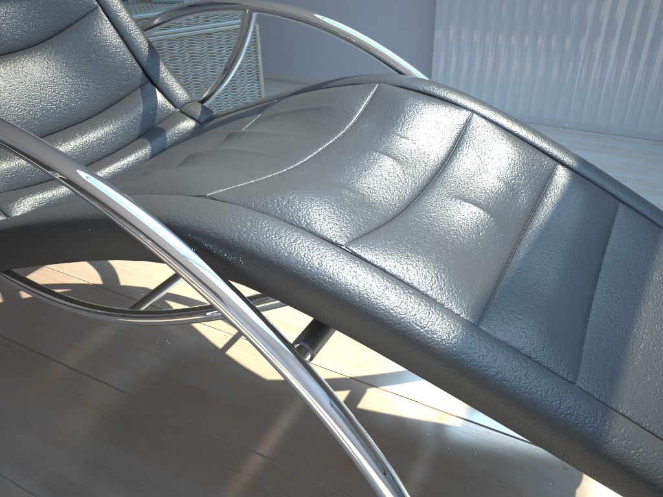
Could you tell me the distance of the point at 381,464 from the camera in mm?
664

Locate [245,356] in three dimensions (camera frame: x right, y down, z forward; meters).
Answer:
(-0.19, 0.24, 1.28)

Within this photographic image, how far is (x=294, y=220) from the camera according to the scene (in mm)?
714

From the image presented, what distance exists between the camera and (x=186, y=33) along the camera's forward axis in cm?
219

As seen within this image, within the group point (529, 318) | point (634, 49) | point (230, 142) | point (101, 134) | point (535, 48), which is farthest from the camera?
point (535, 48)

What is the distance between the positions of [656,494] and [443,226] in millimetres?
404

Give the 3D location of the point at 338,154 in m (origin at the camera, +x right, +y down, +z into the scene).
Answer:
(0.01, -0.15, 0.93)

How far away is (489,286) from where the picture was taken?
754 mm

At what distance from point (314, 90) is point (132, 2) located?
4.83 feet

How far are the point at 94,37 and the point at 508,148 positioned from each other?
99 centimetres

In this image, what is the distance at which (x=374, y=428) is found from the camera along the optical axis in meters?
1.10

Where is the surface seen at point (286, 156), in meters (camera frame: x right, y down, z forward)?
(-0.07, -0.15, 0.94)

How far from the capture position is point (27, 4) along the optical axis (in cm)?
129

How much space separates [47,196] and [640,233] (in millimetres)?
1083

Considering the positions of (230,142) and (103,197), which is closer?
(103,197)

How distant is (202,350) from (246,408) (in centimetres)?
21

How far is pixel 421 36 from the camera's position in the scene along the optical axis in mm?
2634

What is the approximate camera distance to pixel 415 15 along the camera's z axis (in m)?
2.60

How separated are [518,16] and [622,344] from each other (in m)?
1.89

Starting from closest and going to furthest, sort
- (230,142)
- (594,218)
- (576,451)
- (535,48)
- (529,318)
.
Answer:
(576,451), (529,318), (594,218), (230,142), (535,48)

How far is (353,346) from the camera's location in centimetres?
130

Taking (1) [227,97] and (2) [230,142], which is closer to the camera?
(2) [230,142]

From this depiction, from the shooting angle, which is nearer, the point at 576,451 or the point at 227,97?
the point at 576,451
